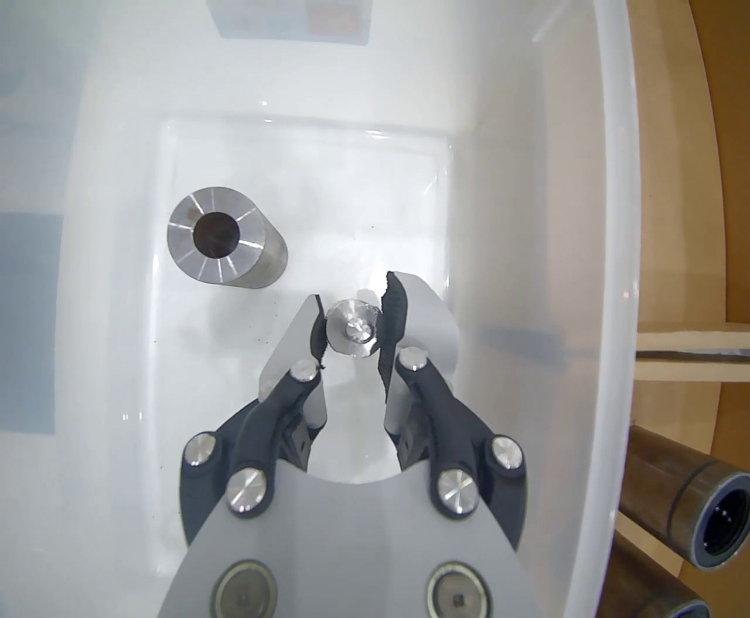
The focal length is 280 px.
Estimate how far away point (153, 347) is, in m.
0.152
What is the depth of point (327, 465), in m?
0.161
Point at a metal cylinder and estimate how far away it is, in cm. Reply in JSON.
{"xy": [220, 239], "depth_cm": 11.2}
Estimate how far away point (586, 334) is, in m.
0.076
